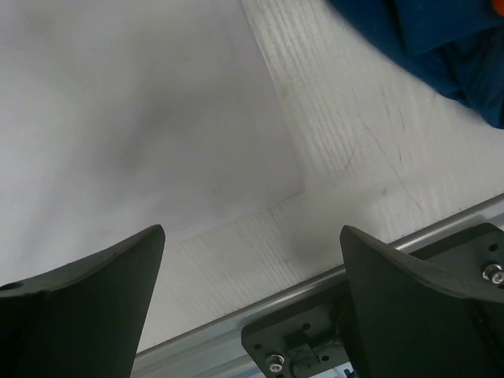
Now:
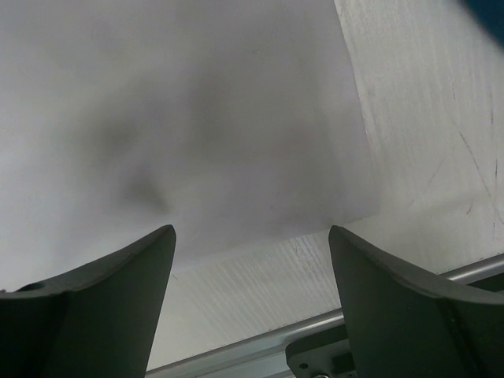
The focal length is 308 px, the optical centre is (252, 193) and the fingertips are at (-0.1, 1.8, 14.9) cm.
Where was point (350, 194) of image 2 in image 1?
[279, 179]
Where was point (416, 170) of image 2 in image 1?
[333, 156]
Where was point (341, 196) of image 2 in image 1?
[272, 181]
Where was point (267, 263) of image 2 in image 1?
[214, 246]
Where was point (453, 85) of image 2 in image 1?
[352, 85]
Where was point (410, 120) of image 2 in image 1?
[321, 114]
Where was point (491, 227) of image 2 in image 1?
[405, 206]
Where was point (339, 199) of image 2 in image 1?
[271, 183]
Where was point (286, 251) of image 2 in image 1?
[231, 234]
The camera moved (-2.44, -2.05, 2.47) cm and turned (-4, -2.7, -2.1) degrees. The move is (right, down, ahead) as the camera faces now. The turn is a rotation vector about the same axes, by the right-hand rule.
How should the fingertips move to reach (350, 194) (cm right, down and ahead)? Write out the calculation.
Match in image 1: (279, 179)
Lens distortion: small
Corrected for the turn = (279, 179) rotated by (4, 2.7, 2.1) degrees = (295, 158)
Parallax in x = 295 - 350 = -55 px
Pixels from centre = 295 - 252 = 43 px
Depth = (focal length × move right - pixels from centre × move ahead) / parallax = (308 × (-2.44) - 43 × 2.47) / (-55) = (-751.52 - 106.21) / (-55) = -857.73 / (-55) = 15.6 cm
Right of the camera = (x - centre x) × depth / focal length = (350 - 252) × 15.6 / 308 = 5.0 cm
Down from the camera = (y - centre y) × depth / focal length = (194 - 193) × 15.6 / 308 = 0.1 cm
Offset = (right, down, depth) - fingertips = (5.0, 0.1, 15.6) - (-0.1, 1.8, 14.9) = (5.1, -1.7, 0.7) cm
If I closed now, would that point be between the fingertips? no
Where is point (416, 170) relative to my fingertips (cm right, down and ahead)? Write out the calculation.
Match in image 1: (333, 156)
Lens distortion: small
Corrected for the turn = (333, 156) rotated by (4, 2.7, 2.1) degrees = (351, 137)
Parallax in x = 351 - 416 = -65 px
Pixels from centre = 351 - 252 = 99 px
Depth = (focal length × move right - pixels from centre × move ahead) / parallax = (308 × (-2.44) - 99 × 2.47) / (-65) = (-751.52 - 244.53) / (-65) = -996.05 / (-65) = 15.3 cm
Right of the camera = (x - centre x) × depth / focal length = (416 - 252) × 15.3 / 308 = 8.1 cm
Down from the camera = (y - centre y) × depth / focal length = (170 - 193) × 15.3 / 308 = -1.1 cm
Offset = (right, down, depth) - fingertips = (8.1, -1.1, 15.3) - (-0.1, 1.8, 14.9) = (8.2, -2.9, 0.4) cm
If I closed now, would that point be between the fingertips? no
